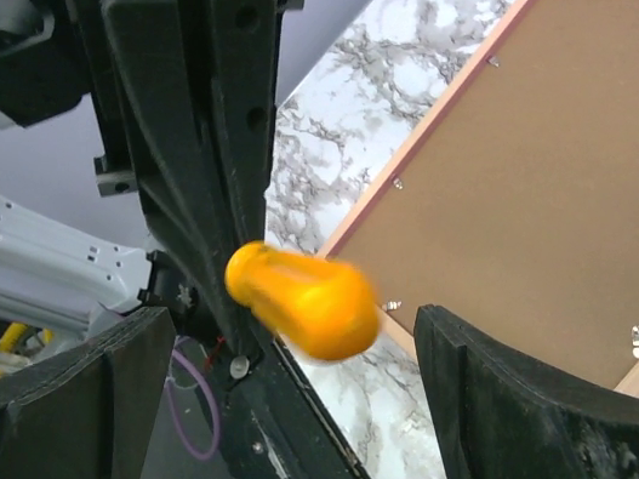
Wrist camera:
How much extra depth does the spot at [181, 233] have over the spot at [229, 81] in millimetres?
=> 39
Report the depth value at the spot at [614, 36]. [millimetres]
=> 471
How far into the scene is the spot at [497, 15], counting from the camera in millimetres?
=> 586
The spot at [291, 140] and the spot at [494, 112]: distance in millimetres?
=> 311
